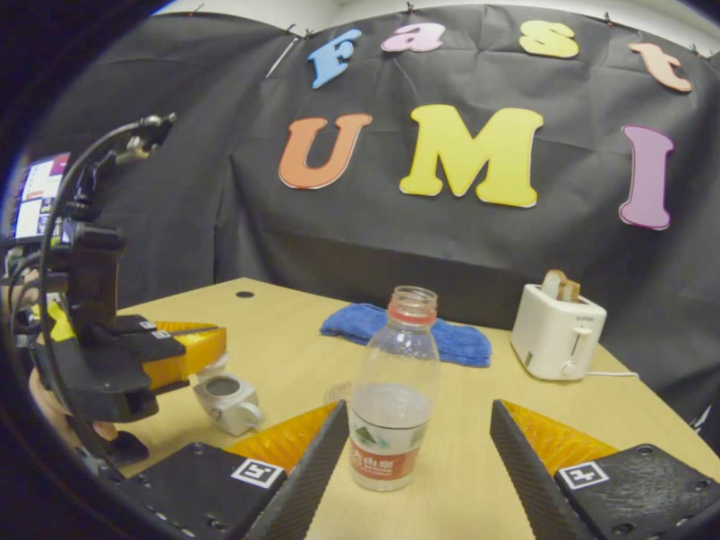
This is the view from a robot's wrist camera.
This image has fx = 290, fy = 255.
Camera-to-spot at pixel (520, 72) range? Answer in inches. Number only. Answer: 21.6
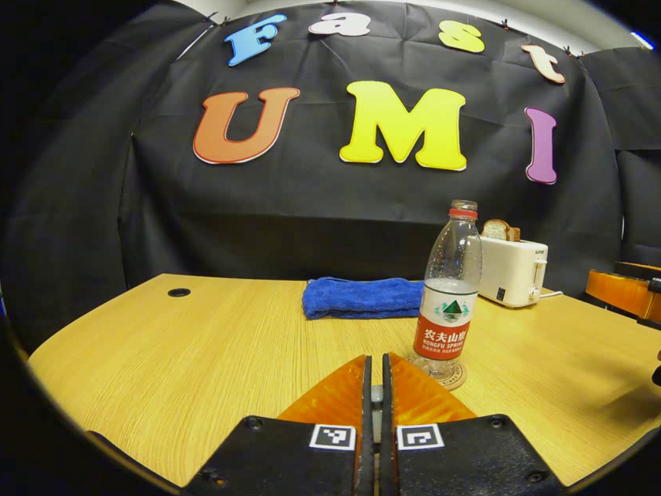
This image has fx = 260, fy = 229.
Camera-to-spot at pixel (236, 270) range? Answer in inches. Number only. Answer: 25.7
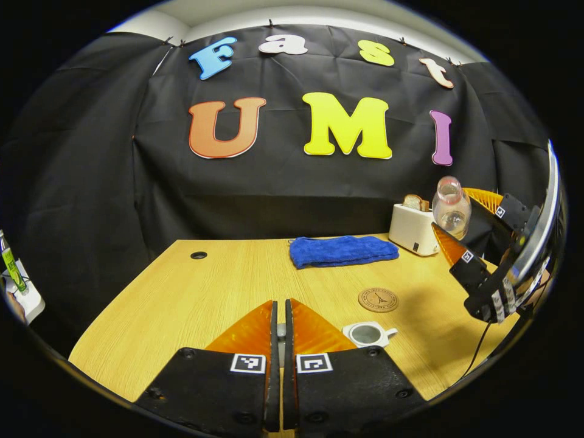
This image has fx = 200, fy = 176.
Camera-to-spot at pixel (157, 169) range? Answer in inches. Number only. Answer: 23.8
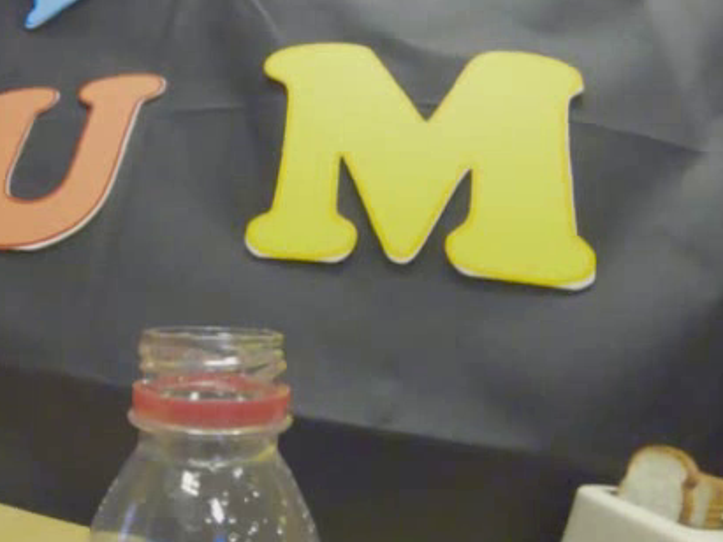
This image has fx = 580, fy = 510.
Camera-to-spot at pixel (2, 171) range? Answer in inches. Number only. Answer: 28.5
